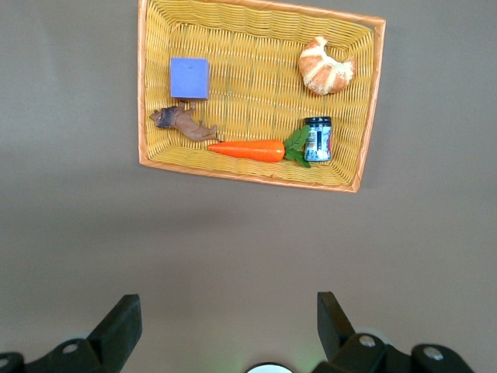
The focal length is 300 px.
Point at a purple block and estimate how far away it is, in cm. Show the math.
Position in the image: (189, 71)
Endpoints: (189, 58), (189, 98)
Span in pixels = 98 - 58 = 40 px
Actual span ≈ 6.3 cm
Distance = focal length * actual span / span in pixels = 300 * 6.3 / 40 = 47.2 cm
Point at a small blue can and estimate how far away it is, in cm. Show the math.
Position in the image: (318, 147)
Endpoints: (318, 116), (318, 161)
Span in pixels = 161 - 116 = 45 px
Actual span ≈ 7.8 cm
Distance = focal length * actual span / span in pixels = 300 * 7.8 / 45 = 52.0 cm
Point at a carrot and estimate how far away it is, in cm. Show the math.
Position in the image: (265, 151)
Endpoints: (213, 151), (284, 151)
Span in pixels = 284 - 213 = 71 px
Actual span ≈ 13.6 cm
Distance = focal length * actual span / span in pixels = 300 * 13.6 / 71 = 57.5 cm
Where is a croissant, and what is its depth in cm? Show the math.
Position in the image: (327, 75)
Endpoints: (301, 52), (348, 84)
Span in pixels = sqrt((348 - 301)^2 + (84 - 52)^2) = 57 px
Actual span ≈ 9.8 cm
Distance = focal length * actual span / span in pixels = 300 * 9.8 / 57 = 51.6 cm
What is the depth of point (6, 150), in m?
0.58
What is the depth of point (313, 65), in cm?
51.0
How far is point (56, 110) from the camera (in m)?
0.57
